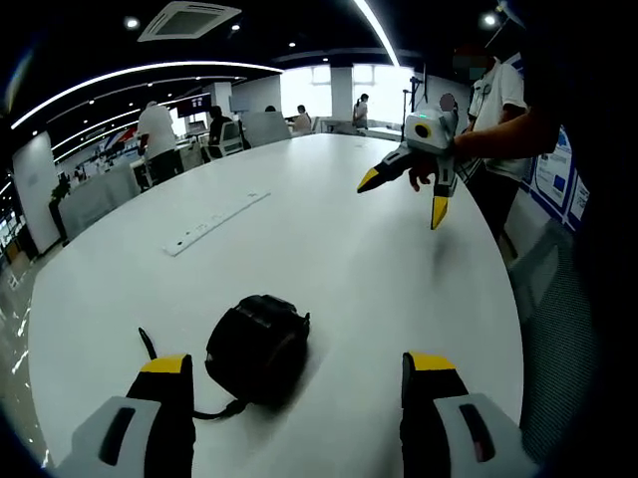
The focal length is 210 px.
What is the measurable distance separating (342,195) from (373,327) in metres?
0.358

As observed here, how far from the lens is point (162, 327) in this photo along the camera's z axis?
8.32 inches

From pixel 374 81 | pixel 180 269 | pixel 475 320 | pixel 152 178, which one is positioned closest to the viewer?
pixel 475 320

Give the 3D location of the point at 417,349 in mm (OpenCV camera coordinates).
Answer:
(118, 104, 187)

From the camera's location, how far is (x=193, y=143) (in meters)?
2.965

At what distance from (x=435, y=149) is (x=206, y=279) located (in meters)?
0.393

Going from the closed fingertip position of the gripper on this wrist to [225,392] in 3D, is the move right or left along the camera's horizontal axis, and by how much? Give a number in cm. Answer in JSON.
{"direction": "left", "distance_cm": 8.0}

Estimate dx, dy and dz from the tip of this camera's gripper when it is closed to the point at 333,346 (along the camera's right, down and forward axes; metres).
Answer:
(0.024, 0.038, 0.086)

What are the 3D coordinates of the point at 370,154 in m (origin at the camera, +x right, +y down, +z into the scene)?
(0.306, -0.468, 0.914)

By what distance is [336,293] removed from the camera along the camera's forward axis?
10.18 inches

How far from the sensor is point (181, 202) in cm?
52.3

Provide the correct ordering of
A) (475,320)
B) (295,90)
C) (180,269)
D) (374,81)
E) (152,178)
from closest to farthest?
(475,320) → (180,269) → (152,178) → (374,81) → (295,90)

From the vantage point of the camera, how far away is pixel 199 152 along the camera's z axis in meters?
3.126

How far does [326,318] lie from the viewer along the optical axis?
22.9 centimetres

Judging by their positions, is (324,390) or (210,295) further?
(210,295)

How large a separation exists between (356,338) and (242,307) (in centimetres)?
12.8

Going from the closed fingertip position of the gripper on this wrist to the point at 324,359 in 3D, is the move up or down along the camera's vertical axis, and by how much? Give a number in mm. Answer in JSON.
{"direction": "down", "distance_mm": 48}

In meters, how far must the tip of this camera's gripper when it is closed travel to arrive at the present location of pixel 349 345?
0.102

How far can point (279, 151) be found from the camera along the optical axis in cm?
98.6

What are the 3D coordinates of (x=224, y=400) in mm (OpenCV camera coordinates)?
(-77, 139, 151)

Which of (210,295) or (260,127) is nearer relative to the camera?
(210,295)

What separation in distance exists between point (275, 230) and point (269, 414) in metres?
0.296

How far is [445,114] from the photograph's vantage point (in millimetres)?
208

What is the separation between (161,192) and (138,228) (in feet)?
0.907

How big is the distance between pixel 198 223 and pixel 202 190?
0.232m

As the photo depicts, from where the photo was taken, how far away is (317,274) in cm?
28.5

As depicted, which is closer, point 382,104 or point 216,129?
point 216,129
